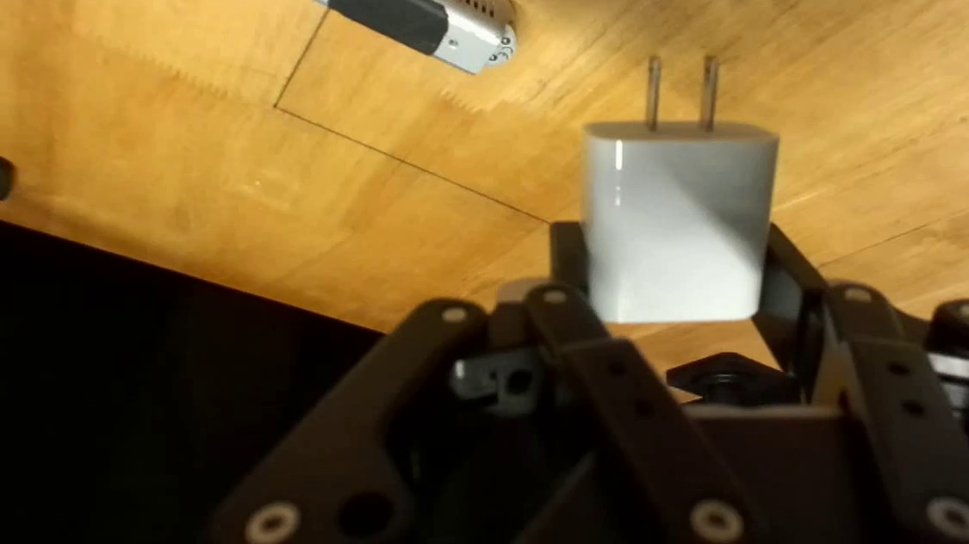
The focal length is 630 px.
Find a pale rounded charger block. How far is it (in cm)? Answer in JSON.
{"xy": [679, 176], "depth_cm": 13.9}
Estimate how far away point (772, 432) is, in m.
0.091
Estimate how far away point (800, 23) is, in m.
0.234
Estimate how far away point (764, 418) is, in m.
0.093
